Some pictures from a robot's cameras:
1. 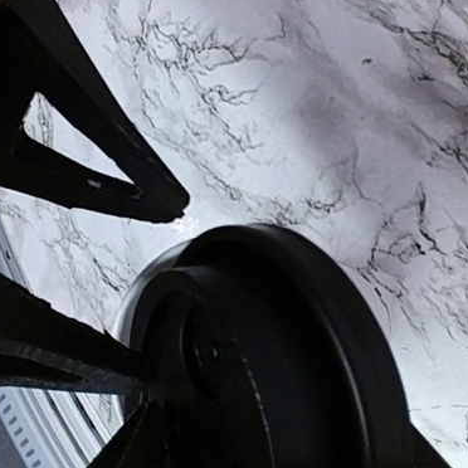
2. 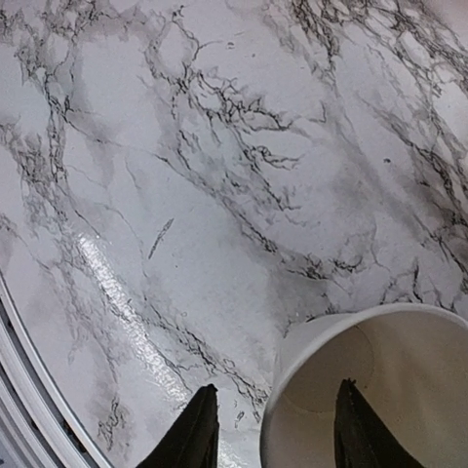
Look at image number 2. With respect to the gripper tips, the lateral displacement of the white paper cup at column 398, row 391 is 6.4 cm to the right.
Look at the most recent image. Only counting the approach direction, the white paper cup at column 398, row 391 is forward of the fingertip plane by 4.0 cm.
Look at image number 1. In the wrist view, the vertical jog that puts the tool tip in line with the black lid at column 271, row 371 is 3.2 cm up.
